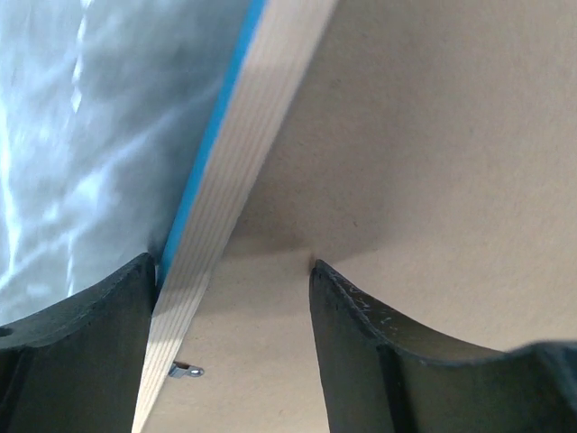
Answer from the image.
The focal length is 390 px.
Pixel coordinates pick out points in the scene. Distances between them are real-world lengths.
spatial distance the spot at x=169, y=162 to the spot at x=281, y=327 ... 9cm
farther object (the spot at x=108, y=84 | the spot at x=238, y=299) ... The spot at x=238, y=299
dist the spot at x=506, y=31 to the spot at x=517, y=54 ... 1cm
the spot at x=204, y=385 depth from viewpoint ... 19cm
